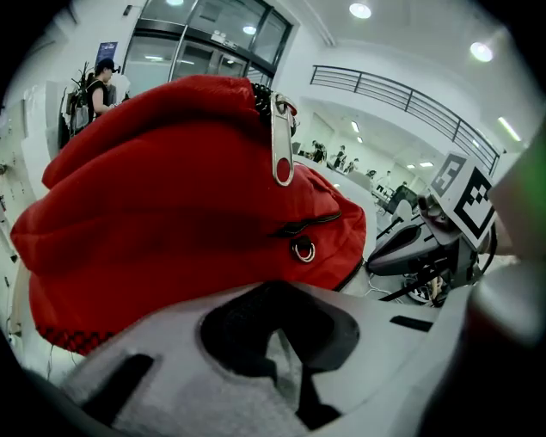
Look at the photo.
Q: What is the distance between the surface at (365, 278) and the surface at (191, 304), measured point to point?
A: 20.5 cm
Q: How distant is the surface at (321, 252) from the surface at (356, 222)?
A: 11.9 cm
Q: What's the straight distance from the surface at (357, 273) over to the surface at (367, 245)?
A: 9.4 cm
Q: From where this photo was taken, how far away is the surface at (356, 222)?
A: 21.3 cm
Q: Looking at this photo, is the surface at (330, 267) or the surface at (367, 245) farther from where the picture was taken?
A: the surface at (367, 245)
